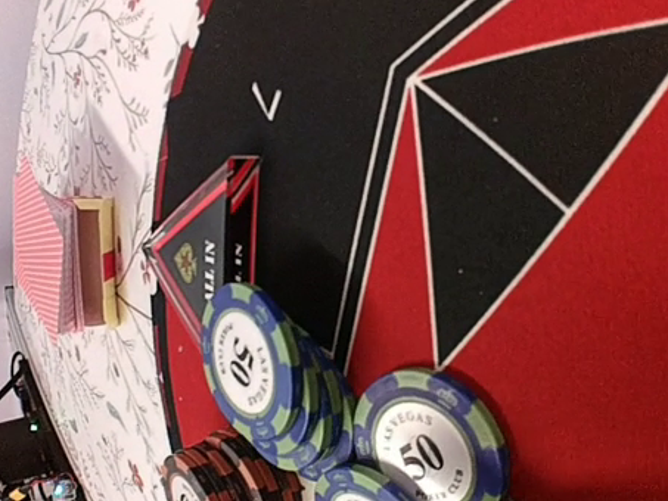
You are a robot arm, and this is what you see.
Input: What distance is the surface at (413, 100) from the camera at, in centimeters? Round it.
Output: 10 cm, roughly.
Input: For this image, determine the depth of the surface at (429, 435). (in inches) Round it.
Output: About 4 in.
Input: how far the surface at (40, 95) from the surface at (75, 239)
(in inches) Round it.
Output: Roughly 9 in.
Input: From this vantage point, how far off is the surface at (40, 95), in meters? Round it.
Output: It's about 0.35 m away.
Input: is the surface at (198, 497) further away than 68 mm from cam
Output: Yes.
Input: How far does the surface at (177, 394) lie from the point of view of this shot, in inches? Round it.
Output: I'd say 7 in.
